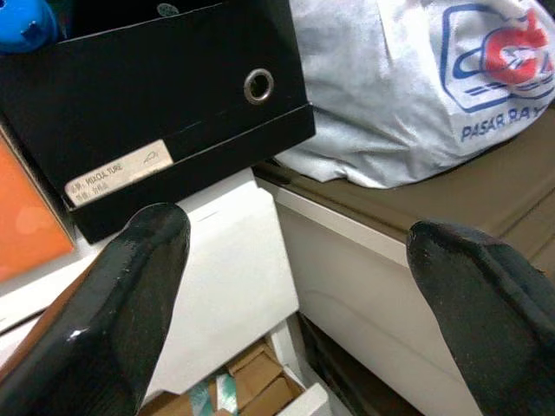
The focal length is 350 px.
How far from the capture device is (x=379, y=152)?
0.340m

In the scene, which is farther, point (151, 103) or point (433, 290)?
point (151, 103)

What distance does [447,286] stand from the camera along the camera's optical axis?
82mm

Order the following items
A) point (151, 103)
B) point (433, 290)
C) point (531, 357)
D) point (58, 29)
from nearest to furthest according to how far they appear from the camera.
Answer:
point (531, 357)
point (433, 290)
point (58, 29)
point (151, 103)

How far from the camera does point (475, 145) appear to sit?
0.353m

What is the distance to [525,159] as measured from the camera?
35.5 centimetres

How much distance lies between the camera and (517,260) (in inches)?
2.75

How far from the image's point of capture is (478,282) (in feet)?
0.233

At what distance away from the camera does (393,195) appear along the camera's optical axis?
1.136 ft

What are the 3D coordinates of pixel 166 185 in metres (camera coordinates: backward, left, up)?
(-0.268, 0.087, 0.017)

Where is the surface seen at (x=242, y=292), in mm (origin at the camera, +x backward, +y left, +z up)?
(-339, 37, -81)

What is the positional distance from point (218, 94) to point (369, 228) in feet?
0.518

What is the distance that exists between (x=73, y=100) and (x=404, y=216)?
0.268m

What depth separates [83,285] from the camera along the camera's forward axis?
0.061 m

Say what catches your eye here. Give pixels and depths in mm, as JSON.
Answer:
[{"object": "black storage box", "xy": [174, 103], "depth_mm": 245}]

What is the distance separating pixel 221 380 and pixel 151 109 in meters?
0.361

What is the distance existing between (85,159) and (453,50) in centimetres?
32.1

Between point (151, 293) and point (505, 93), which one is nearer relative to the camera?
point (151, 293)
